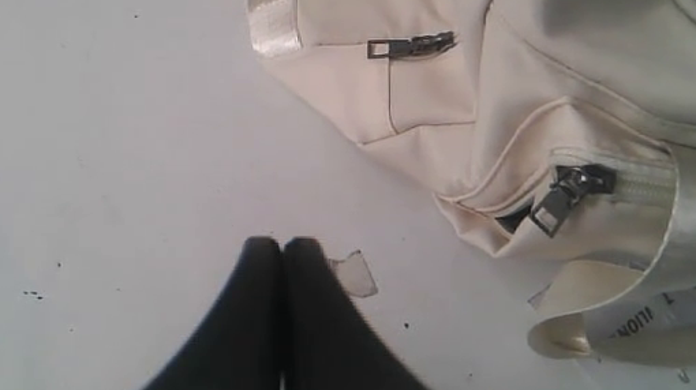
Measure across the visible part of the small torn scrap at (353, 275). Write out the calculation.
Real size ~ 1.6 cm
Opposite edges: (345, 258), (364, 297)
Size in the image = sqrt((364 - 345)**2 + (297 - 258)**2) = 43 px
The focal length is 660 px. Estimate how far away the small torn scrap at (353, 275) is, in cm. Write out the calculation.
Distance = focal length * real size / size in the image = 660 * 1.6 / 43 = 24.6 cm
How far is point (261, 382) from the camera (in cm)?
7.2
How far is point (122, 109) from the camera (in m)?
0.301
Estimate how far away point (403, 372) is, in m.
0.075
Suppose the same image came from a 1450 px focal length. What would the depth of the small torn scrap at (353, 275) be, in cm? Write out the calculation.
Distance = focal length * real size / size in the image = 1450 * 1.6 / 43 = 54.0 cm
